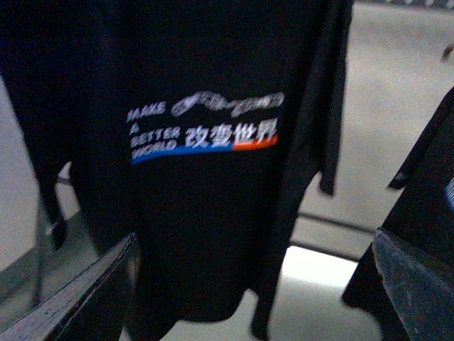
Along the camera's viewing axis, the T-shirt near (193, 113) is 15.8 inches out.
